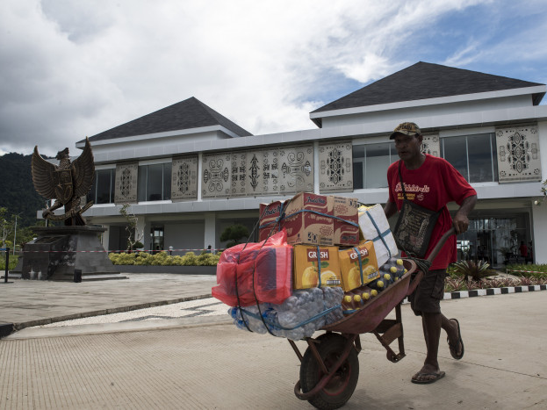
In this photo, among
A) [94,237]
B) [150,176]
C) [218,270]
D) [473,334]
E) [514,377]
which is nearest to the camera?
[218,270]

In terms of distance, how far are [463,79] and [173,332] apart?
968 inches

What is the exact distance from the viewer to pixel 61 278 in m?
14.3

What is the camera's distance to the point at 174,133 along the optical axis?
1151 inches

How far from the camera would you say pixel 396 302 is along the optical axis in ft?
8.97

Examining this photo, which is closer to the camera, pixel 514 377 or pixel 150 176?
pixel 514 377

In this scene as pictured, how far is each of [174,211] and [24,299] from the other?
733 inches

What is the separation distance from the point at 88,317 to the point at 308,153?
62.9 feet

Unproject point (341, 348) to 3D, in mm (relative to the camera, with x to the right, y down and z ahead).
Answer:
(429, 896, 2642)

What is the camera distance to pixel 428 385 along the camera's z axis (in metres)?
3.06

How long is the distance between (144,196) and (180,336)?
2488cm

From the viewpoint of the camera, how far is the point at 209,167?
26807 millimetres

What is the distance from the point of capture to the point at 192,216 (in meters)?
28.8

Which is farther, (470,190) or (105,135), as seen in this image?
(105,135)

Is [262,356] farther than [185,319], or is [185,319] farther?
[185,319]

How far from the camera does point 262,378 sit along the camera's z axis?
10.9 ft

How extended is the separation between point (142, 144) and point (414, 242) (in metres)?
29.7

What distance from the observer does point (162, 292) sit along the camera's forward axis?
10.0m

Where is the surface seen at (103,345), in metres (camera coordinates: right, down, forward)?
(-1.85, 1.53, 4.66)

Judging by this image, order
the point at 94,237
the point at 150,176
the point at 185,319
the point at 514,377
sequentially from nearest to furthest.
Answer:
the point at 514,377, the point at 185,319, the point at 94,237, the point at 150,176

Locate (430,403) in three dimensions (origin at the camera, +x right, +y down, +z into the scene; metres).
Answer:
(1.02, 1.28, 2.71)

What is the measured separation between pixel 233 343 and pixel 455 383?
2394mm

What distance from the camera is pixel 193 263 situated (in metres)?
20.5
